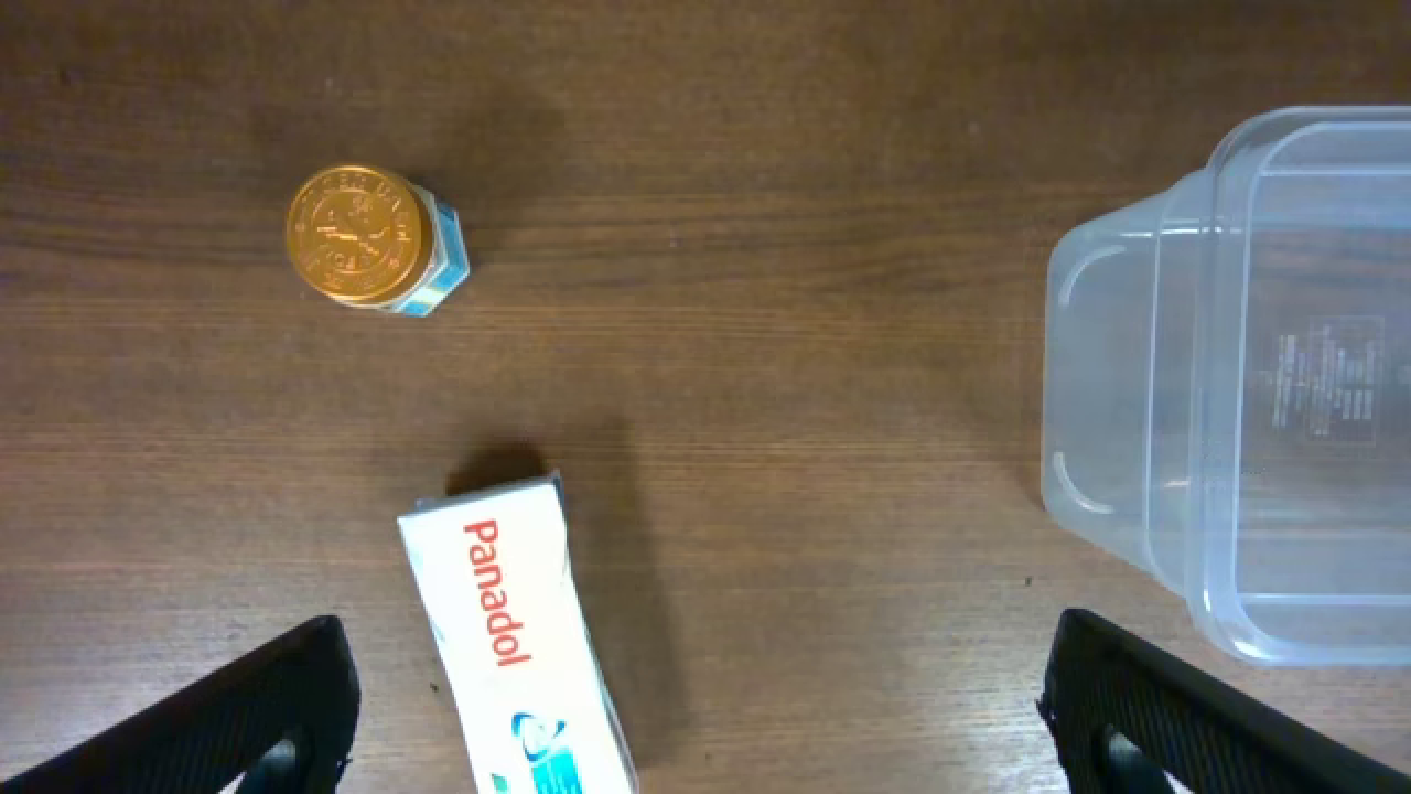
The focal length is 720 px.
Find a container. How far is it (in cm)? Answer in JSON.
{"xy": [1226, 367], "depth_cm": 16.8}
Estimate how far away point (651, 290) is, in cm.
25.6
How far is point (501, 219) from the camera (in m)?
0.25
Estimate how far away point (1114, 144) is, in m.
0.26
